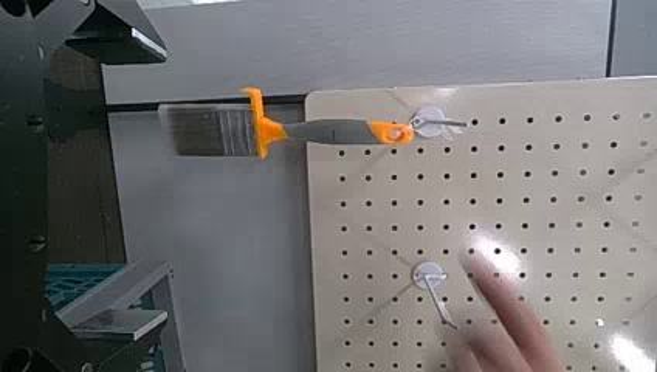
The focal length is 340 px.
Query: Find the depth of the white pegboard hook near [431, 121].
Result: It's about 35.3 cm away.
